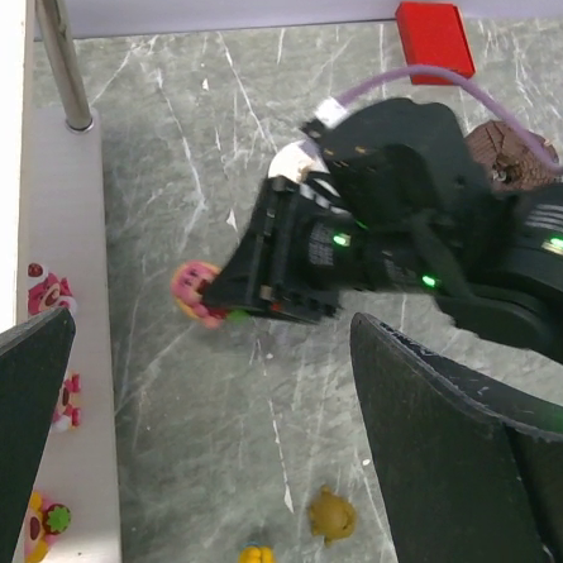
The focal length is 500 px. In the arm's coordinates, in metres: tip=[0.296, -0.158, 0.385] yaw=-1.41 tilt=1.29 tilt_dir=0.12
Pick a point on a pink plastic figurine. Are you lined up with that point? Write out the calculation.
Pink plastic figurine: pixel (68, 411)
Where the gripper would land if lowered vertically: (170, 427)
Error right in the picture ≈ -0.086 m
Error up in the picture ≈ 0.003 m
Picture right, in the arm's axes = (cos(yaw), sin(yaw)) = (cos(-1.41), sin(-1.41)) = (0.160, -0.987)
Picture up, in the arm's axes = (-sin(yaw), cos(yaw)) = (0.987, 0.160)
Move = error right * picture right + error up * picture up = -0.086 * (0.160, -0.987) + 0.003 * (0.987, 0.160) = (-0.011, 0.085) m
Goal = tip + move = (0.296, -0.158) + (-0.011, 0.085) = (0.285, -0.073) m
Length of the move = sqrt((-0.011)^2 + 0.085^2) = 0.086 m
Lined up (within 0.02 m)? 0.086 >= 0.02, so no
